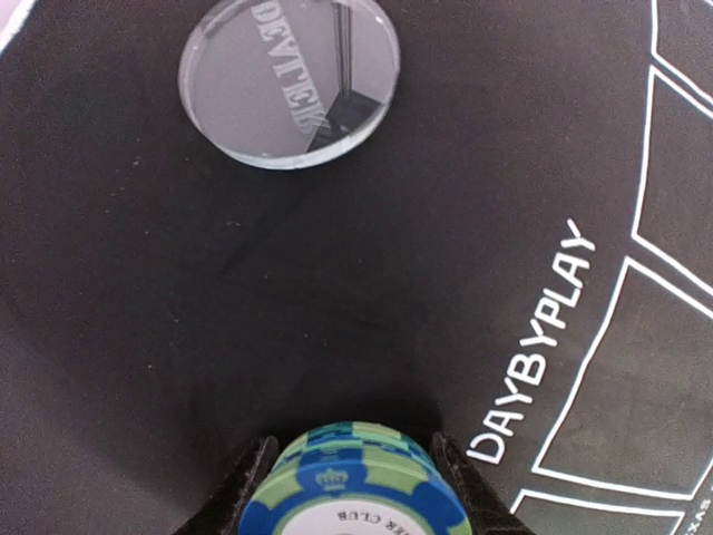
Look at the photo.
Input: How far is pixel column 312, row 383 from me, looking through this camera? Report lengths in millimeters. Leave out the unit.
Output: 94
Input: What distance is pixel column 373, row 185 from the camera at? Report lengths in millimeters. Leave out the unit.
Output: 95
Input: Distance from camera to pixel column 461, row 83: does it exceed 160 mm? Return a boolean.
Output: false
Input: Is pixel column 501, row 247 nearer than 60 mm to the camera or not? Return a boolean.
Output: false
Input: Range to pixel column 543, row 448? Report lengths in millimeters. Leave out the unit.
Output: 94
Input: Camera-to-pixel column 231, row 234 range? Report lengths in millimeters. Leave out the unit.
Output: 95
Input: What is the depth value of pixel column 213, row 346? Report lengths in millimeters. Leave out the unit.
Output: 94
